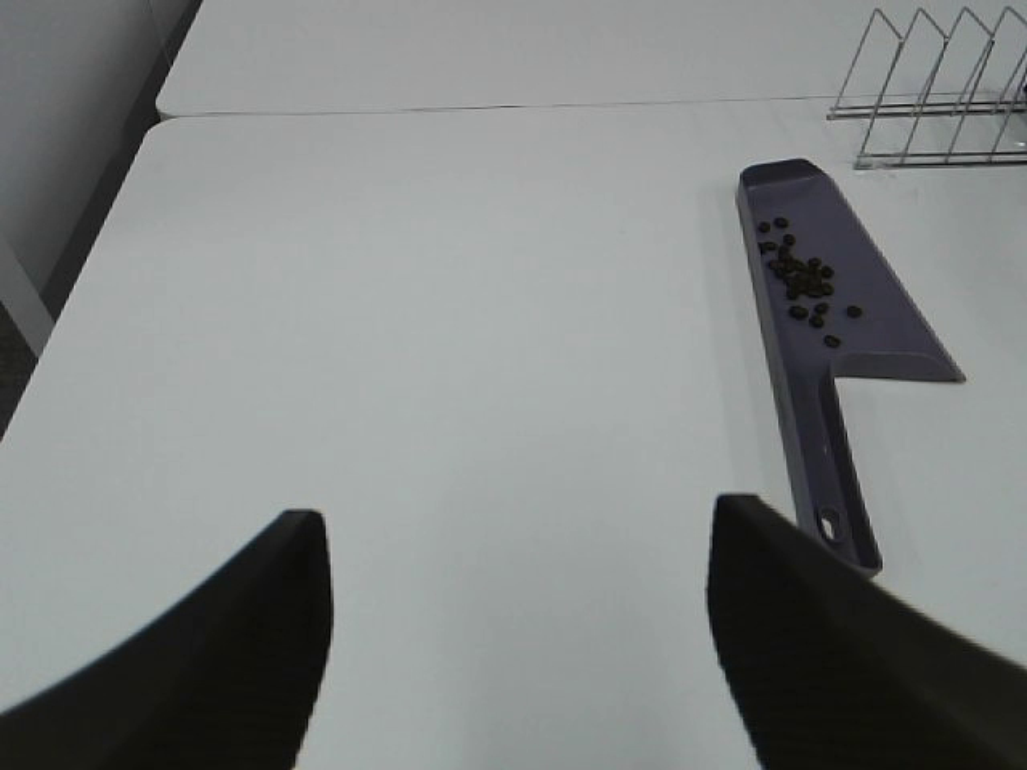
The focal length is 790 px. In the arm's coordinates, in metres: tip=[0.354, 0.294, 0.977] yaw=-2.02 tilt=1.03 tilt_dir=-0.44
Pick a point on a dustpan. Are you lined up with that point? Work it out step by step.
Dustpan: pixel (868, 329)
Going straight down, the gripper lands: below the image
Gap right in the image ~ 0.216 m
Gap up in the image ~ 0.252 m
Image right, in the arm's axes = (cos(yaw), sin(yaw)) = (cos(-2.02), sin(-2.02)) = (-0.434, -0.901)
Image up, in the arm's axes = (-sin(yaw), cos(yaw)) = (0.901, -0.434)
Move = gap right * image right + gap up * image up = 0.216 * (-0.434, -0.901) + 0.252 * (0.901, -0.434) = (0.133, -0.304) m
Target = tip + move = (0.354, 0.294) + (0.133, -0.304) = (0.487, -0.010) m
Distance to move = sqrt(0.133**2 + (-0.304)**2) = 0.332 m
Lined up (within 0.02 m)? 0.332 >= 0.02, so no
